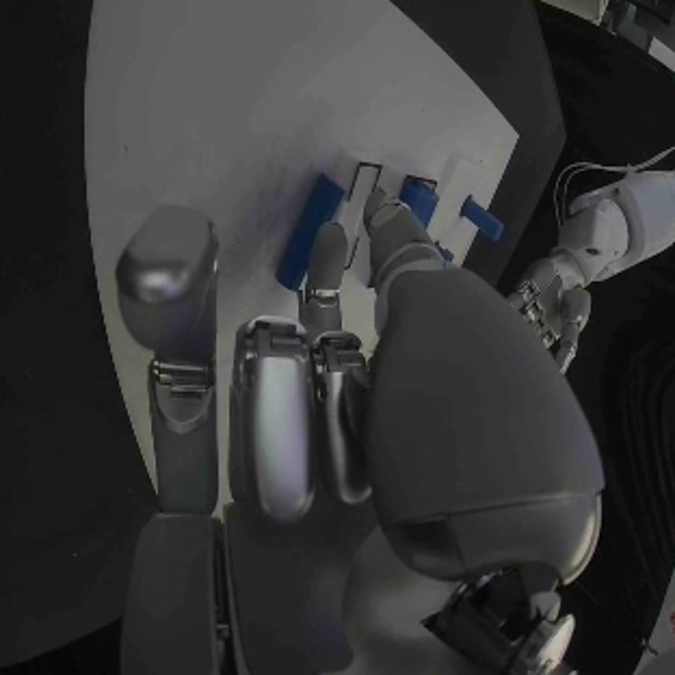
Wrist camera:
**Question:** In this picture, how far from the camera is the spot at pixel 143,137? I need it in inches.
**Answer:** approximately 3.3 in

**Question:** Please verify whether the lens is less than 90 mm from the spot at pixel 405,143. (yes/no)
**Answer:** no

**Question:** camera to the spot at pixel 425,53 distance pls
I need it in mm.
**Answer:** approximately 142 mm

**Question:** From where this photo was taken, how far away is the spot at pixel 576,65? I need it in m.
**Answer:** approximately 0.752 m

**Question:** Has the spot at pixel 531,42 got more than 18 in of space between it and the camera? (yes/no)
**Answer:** no

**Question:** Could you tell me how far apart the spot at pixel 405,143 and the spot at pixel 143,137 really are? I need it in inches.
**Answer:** approximately 6.3 in

